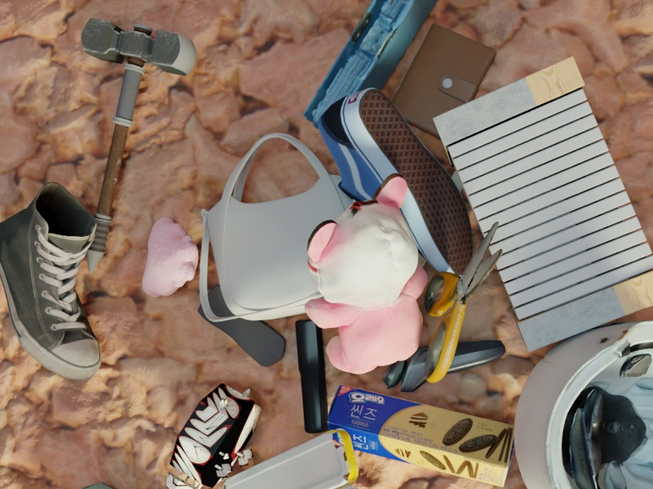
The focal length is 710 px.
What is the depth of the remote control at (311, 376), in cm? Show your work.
Edge pixels: (308, 320), (316, 433)
Real span across the view: about 13.7 cm
Span in pixels = sqrt((316 - 308)^2 + (433 - 320)^2) = 113 px
Depth = focal length * real span / span in pixels = 710 * 13.7 / 113 = 86.1 cm
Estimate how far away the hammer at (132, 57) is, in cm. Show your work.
Edge pixels: (89, 19), (94, 269)
Real span across the view: about 32.1 cm
Span in pixels = sqrt((94 - 89)^2 + (269 - 19)^2) = 250 px
Depth = focal length * real span / span in pixels = 710 * 32.1 / 250 = 91.2 cm
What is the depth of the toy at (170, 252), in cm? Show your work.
Edge pixels: (169, 217), (156, 297)
Real span across the view: about 10.0 cm
Span in pixels = sqrt((169 - 156)^2 + (297 - 217)^2) = 81 px
Depth = focal length * real span / span in pixels = 710 * 10.0 / 81 = 87.7 cm
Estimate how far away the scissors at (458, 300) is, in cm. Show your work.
Edge pixels: (495, 223), (425, 379)
Real span across the view: about 17.4 cm
Span in pixels = sqrt((495 - 425)^2 + (379 - 223)^2) = 171 px
Depth = focal length * real span / span in pixels = 710 * 17.4 / 171 = 72.2 cm
